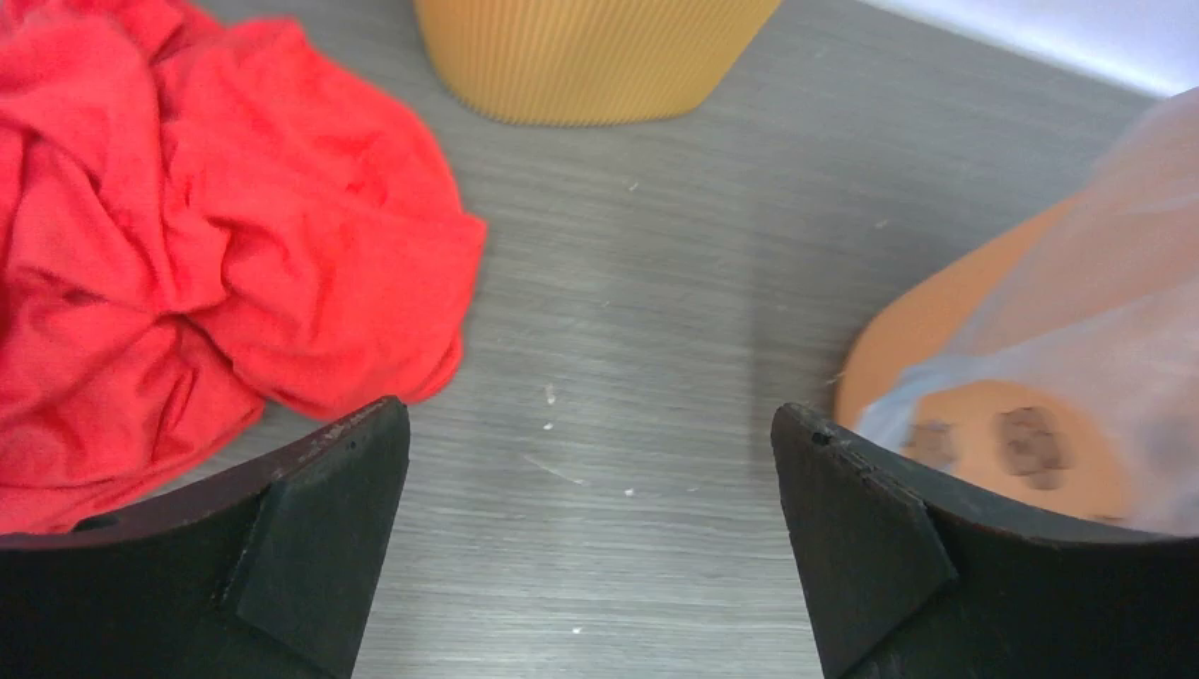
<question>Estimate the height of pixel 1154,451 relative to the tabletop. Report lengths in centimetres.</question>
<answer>roughly 19.0 cm</answer>
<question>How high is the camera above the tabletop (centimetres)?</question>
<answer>roughly 32.0 cm</answer>
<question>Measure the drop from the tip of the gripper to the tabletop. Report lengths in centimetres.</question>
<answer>roughly 17.7 cm</answer>
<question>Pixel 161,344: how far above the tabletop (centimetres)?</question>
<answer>roughly 3.4 cm</answer>
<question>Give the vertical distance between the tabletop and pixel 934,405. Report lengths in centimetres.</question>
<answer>roughly 11.0 cm</answer>
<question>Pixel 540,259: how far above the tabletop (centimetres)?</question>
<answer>roughly 0.0 cm</answer>
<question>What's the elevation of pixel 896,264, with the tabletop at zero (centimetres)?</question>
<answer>roughly 0.0 cm</answer>
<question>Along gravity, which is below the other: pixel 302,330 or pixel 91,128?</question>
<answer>pixel 302,330</answer>
